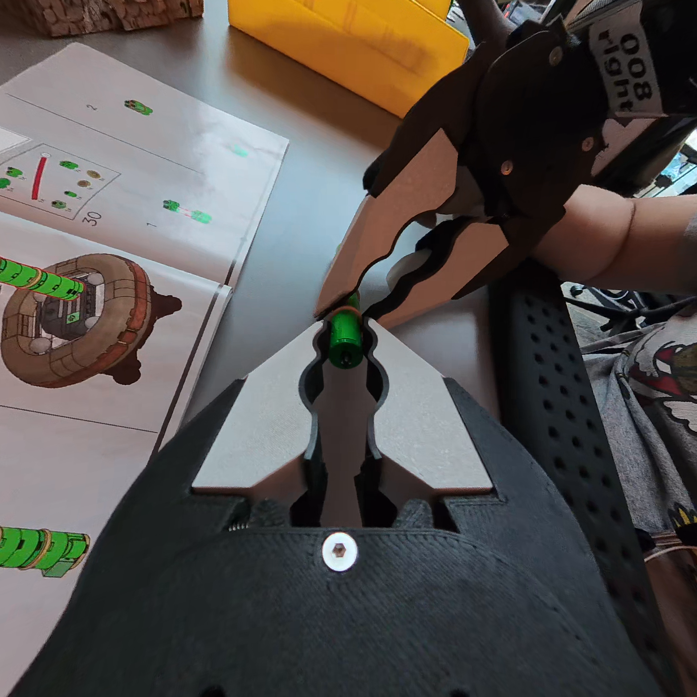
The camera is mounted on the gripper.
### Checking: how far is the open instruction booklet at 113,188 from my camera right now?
Around 7.3 in.

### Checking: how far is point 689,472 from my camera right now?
Around 8.7 in.

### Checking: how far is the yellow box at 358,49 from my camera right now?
Around 14.0 in.

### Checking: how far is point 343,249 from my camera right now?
Around 5.7 in.

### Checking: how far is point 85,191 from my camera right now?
Around 6.9 in.

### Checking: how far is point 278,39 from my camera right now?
Around 14.0 in.

